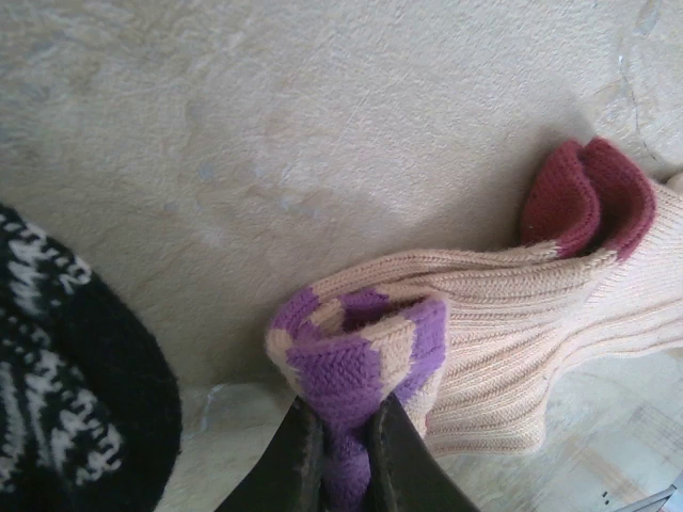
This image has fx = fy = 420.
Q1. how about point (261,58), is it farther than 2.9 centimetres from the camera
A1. Yes

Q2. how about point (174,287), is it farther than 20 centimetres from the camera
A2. No

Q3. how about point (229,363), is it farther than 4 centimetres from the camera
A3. Yes

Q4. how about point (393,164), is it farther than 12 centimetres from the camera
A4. No

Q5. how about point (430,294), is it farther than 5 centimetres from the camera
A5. Yes

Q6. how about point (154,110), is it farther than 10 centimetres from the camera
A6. No

